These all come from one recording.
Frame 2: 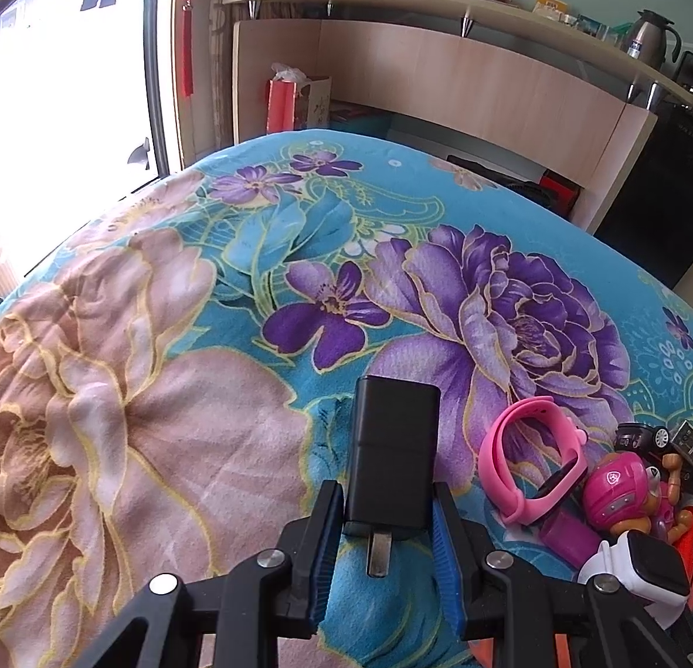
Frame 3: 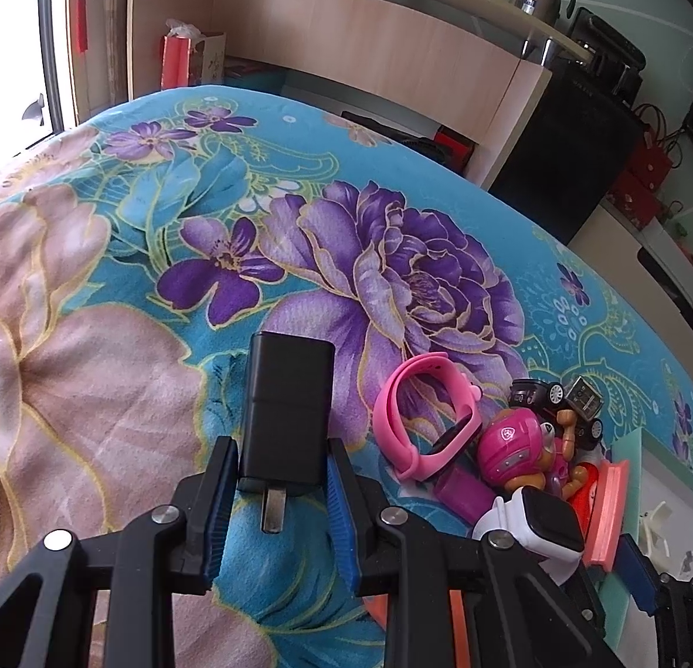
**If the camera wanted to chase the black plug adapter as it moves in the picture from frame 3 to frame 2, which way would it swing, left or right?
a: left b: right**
b: right

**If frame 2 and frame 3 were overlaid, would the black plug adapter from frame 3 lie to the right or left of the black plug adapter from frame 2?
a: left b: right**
a: left

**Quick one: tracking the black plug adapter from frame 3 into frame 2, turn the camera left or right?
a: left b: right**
b: right

